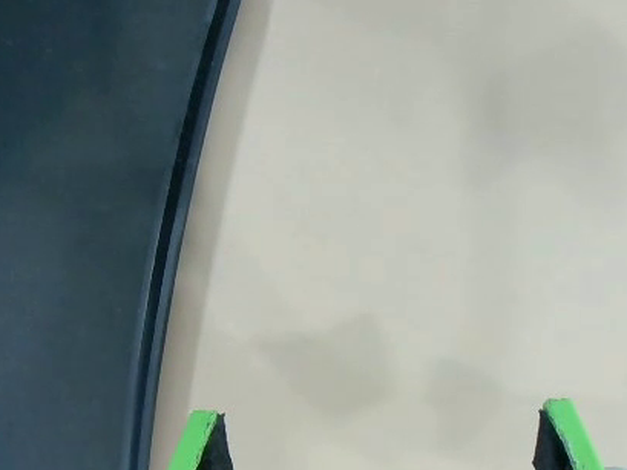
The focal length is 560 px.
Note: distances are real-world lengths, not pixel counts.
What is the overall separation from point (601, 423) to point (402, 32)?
0.702 feet

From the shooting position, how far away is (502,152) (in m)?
0.245

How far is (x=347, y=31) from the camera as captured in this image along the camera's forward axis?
0.827 feet

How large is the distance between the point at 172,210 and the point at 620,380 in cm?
22.8

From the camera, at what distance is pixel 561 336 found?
0.238 meters

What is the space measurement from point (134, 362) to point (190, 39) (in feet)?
0.509

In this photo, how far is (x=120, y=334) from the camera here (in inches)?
9.80

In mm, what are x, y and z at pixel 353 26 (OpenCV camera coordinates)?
(17, -99, 252)

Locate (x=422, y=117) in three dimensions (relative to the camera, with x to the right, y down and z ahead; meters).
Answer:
(0.049, -0.055, 0.248)

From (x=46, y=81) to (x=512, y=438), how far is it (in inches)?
11.49

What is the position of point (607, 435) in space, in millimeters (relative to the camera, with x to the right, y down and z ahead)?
(144, 99, 234)

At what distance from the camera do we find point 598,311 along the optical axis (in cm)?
23.8

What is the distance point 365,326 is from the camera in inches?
9.63

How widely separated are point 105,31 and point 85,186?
0.079 metres

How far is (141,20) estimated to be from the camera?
257 millimetres

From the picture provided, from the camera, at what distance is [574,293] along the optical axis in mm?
239

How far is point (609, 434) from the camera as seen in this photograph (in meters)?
0.234

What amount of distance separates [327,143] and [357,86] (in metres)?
0.030
